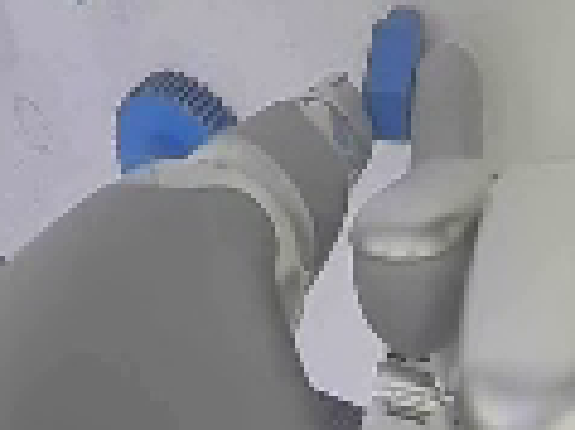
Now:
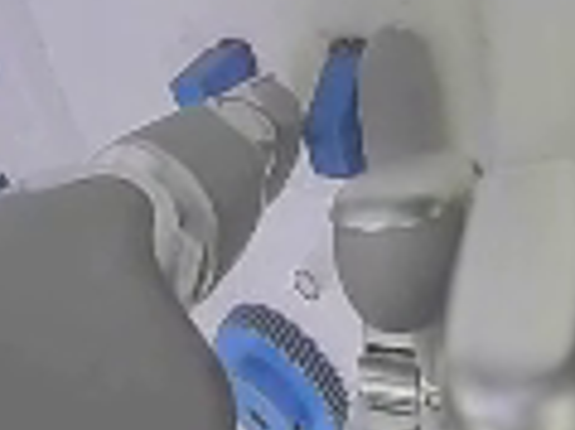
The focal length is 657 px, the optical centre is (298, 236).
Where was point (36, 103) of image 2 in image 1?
out of view
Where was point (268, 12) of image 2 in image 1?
out of view
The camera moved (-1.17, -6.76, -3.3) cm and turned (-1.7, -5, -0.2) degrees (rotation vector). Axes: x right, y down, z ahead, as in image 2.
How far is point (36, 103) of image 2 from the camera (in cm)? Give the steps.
Same point in image 1: out of view, so can't triangulate
Estimated depth ≈ 24.6 cm
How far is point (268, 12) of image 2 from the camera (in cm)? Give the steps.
Same point in image 1: out of view, so can't triangulate
Estimated depth ≈ 14.6 cm
